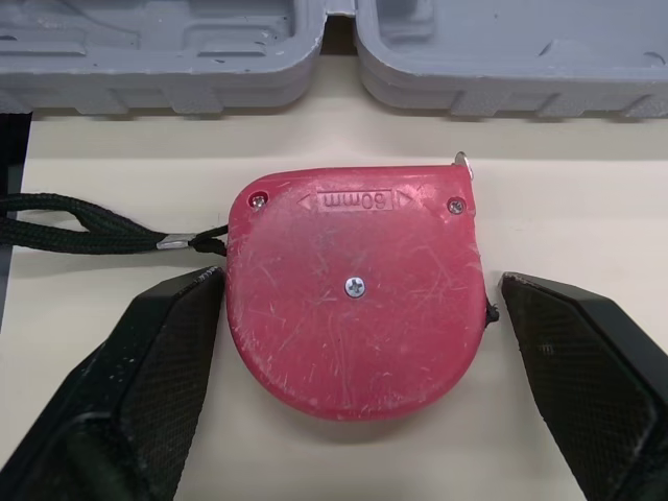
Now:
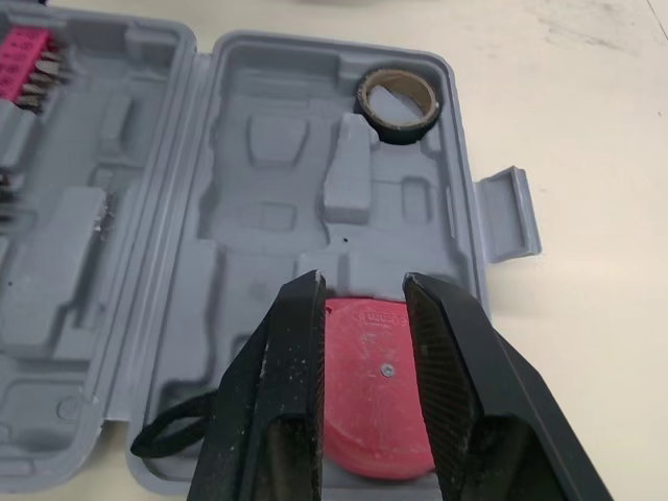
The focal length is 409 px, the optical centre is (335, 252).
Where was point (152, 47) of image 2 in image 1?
out of view
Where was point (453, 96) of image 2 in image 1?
out of view
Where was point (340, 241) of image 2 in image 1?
out of view
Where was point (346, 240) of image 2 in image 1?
out of view
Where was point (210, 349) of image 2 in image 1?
out of view
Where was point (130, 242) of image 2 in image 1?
out of view
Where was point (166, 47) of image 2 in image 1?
out of view
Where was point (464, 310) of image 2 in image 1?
on the gripper
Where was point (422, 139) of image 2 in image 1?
out of view
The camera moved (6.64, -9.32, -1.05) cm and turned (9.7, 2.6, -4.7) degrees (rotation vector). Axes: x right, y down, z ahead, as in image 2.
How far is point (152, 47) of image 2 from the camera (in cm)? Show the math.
Same point in image 1: out of view, so can't triangulate
Estimated depth ≈ 19.3 cm
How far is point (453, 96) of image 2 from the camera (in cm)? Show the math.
Same point in image 1: out of view, so can't triangulate
Estimated depth ≈ 19.6 cm
